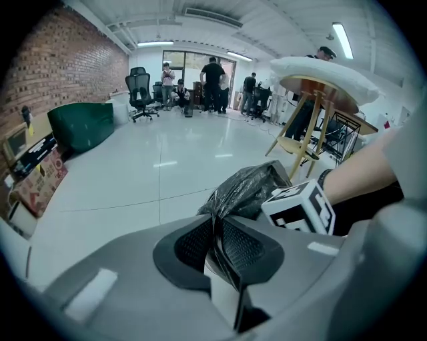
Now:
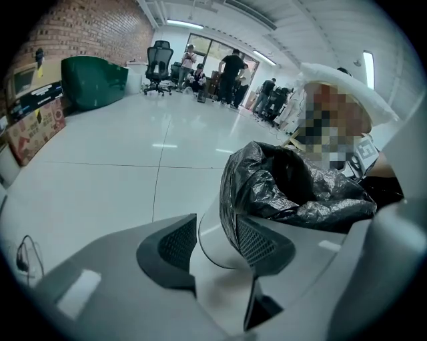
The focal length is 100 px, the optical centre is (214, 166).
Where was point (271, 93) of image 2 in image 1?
[254, 90]
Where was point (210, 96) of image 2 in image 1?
[197, 107]
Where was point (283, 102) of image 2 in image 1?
[268, 95]
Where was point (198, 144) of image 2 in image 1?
[190, 167]
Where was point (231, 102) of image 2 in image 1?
[218, 108]
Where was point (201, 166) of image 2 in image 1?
[195, 189]
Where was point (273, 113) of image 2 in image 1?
[261, 109]
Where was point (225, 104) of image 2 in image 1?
[213, 112]
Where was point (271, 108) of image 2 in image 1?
[258, 104]
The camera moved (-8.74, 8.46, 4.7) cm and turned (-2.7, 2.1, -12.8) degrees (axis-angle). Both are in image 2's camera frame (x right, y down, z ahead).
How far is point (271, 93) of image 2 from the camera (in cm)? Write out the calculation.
Same point in image 1: (254, 90)
Lens distortion: too large to triangulate
Estimated depth ≈ 239.4 cm
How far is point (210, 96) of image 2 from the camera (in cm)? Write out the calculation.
Same point in image 1: (197, 107)
Lens distortion: too large to triangulate
Estimated depth ≈ 336.9 cm
